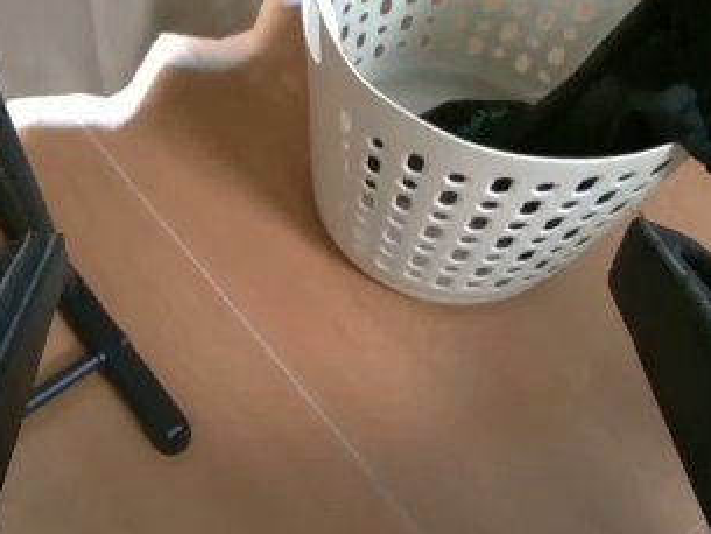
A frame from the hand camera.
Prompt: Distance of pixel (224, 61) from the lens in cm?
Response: 102.6 centimetres.

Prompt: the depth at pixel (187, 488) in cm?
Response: 74.9 centimetres.

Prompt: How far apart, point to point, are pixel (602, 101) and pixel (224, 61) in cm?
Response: 54.9 centimetres.

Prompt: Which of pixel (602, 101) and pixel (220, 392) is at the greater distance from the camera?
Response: Pixel (220, 392).

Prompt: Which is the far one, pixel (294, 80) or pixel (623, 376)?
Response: Pixel (294, 80).

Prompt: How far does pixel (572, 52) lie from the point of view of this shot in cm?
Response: 92.2 centimetres.

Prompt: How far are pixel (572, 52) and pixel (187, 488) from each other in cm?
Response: 65.1 centimetres.

